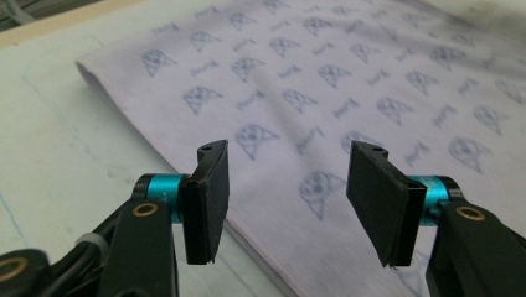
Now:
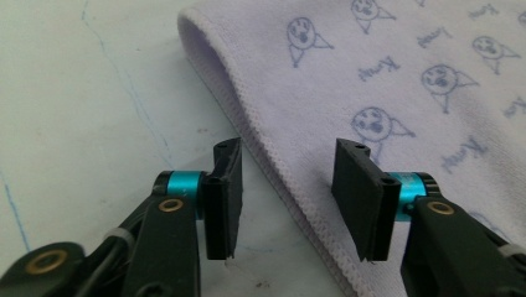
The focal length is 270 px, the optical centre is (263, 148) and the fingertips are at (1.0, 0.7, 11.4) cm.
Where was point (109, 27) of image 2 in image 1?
[41, 80]
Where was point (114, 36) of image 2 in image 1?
[44, 84]
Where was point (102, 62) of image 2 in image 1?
[36, 99]
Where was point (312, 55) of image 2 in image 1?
[163, 69]
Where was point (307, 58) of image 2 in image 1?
[159, 72]
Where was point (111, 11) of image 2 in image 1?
[41, 72]
